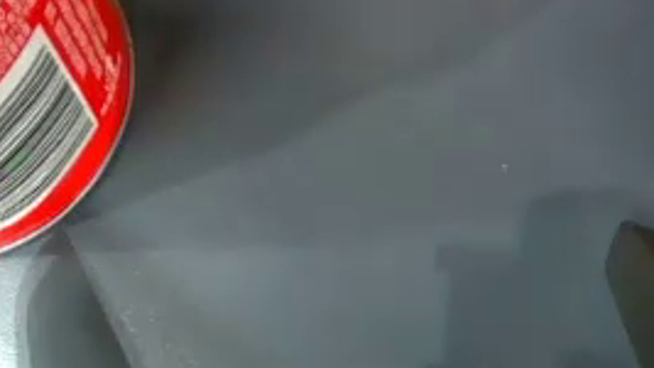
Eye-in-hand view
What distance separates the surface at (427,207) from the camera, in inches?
5.8 in.

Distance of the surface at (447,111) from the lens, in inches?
6.0 in.

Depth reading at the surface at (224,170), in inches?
5.7 in.

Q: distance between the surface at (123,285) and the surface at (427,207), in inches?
2.2 in.

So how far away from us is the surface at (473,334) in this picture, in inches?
5.6 in.

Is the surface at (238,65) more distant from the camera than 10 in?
No.

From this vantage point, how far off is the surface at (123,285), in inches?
5.5 in.

